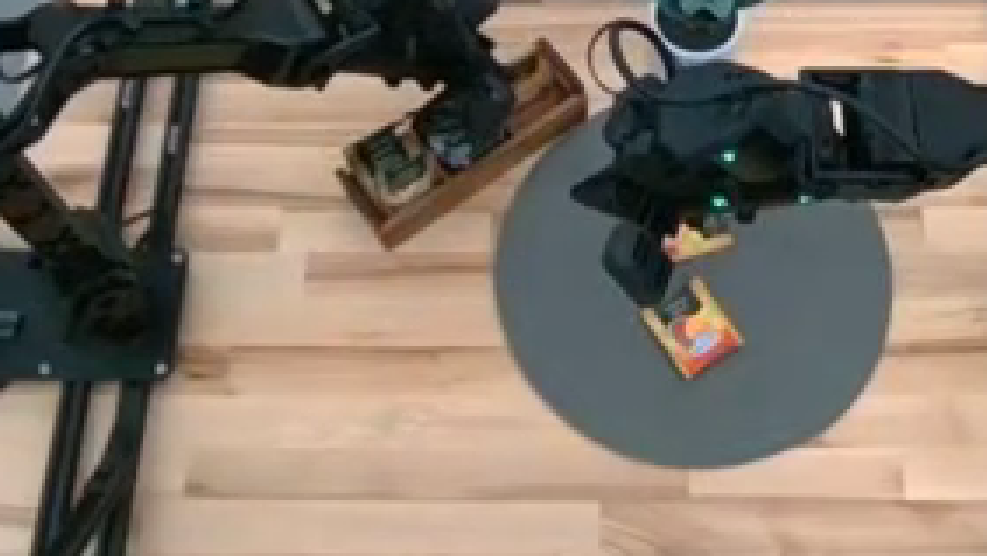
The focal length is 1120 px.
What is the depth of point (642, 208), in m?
0.761
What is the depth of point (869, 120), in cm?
67.6
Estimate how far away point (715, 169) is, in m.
0.730
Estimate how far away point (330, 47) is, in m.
0.851
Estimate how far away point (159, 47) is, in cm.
75.1
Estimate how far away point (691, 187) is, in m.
0.750
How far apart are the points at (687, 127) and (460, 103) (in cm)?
35.6
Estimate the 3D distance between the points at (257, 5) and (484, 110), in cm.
21.3
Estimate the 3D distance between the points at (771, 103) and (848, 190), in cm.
7.6
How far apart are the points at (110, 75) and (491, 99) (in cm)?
31.4
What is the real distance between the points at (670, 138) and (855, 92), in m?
0.123
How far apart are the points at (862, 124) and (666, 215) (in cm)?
15.7
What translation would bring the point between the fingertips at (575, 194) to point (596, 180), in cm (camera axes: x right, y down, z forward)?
1.6, -1.1, -1.8
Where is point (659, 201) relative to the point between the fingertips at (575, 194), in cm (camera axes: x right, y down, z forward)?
6.0, 0.2, -7.0
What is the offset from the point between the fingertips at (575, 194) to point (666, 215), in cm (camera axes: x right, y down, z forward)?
6.4, 1.1, -7.6
